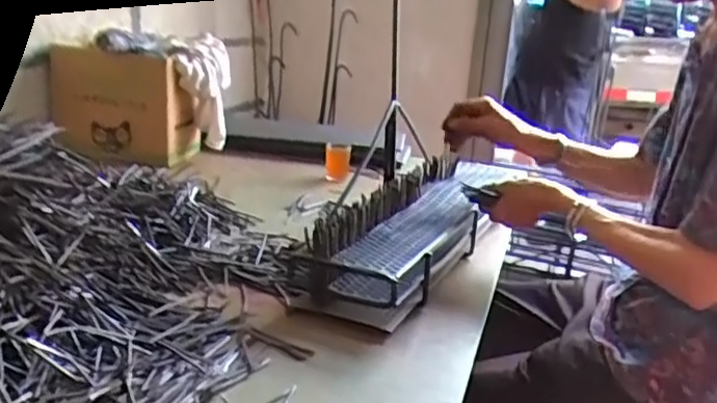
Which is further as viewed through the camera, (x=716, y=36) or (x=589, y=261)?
(x=589, y=261)

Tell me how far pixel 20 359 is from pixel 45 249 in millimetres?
134

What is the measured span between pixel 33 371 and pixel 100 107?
1001 mm

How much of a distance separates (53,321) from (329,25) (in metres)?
1.620

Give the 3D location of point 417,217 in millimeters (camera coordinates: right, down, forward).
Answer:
(89, 25, 996)

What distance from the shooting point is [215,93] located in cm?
150.6

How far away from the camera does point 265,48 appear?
7.595 ft

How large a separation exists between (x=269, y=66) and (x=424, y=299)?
5.423 feet

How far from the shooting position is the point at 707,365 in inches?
30.78

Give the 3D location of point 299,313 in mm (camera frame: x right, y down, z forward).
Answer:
(-75, 143, 836)

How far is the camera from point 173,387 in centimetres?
64.0

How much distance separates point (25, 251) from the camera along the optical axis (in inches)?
26.67

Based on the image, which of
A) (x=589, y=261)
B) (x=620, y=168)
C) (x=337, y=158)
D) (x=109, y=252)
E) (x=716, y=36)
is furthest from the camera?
(x=589, y=261)

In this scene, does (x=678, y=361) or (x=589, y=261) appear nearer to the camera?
(x=678, y=361)

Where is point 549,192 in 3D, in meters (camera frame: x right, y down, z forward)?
(0.273, -0.013, 0.938)

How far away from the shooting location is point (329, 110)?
233.3cm

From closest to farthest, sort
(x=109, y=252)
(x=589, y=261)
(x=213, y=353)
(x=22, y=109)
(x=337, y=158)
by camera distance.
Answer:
(x=213, y=353)
(x=109, y=252)
(x=337, y=158)
(x=22, y=109)
(x=589, y=261)

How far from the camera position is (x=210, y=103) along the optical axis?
4.987ft

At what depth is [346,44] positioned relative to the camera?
2.029 meters

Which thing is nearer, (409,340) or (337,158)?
(409,340)

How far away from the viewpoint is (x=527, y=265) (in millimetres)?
2649

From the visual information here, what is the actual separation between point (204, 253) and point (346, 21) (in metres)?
1.324

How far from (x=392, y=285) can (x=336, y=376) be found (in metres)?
0.132
